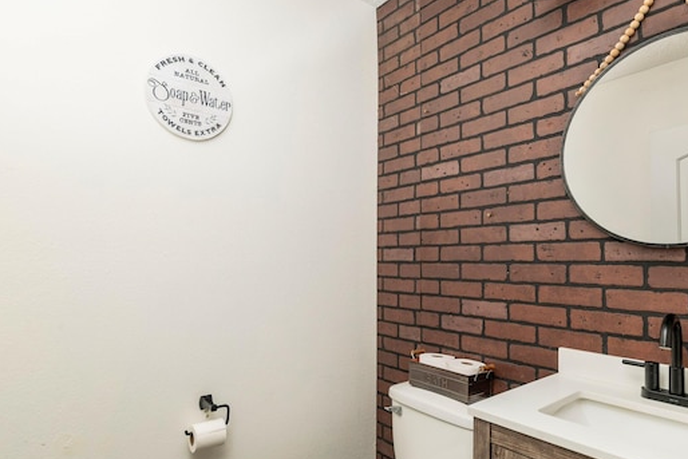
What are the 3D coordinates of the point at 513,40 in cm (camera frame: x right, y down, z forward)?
(64, -70, 155)

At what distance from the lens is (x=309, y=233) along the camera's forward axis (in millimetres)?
1861

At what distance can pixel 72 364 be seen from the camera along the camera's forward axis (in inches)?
52.5

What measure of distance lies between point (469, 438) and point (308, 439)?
78 centimetres

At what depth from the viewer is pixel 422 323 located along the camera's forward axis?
185cm

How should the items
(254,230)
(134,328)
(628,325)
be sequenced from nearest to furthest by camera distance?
(628,325)
(134,328)
(254,230)

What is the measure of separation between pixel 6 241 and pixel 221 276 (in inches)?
24.8

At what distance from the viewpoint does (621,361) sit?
1.18 meters

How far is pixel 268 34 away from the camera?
5.90 ft

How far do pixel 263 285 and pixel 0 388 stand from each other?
84 centimetres

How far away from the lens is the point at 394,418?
1.62 metres

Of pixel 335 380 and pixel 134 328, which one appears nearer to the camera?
pixel 134 328

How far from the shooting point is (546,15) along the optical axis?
1.45m

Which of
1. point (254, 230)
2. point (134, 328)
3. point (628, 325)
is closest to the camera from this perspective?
point (628, 325)

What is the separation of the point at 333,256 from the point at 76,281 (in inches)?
38.5

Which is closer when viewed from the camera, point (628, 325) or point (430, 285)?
point (628, 325)

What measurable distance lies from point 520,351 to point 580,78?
958 mm

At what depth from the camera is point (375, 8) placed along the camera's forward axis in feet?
7.19

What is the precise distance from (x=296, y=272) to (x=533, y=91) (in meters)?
1.16

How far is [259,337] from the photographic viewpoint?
1.69 meters

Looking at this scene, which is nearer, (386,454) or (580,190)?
(580,190)

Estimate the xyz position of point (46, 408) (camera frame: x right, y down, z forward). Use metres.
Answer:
(-0.89, 0.54, 1.29)

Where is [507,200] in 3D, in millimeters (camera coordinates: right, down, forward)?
(618, -109, 1528)
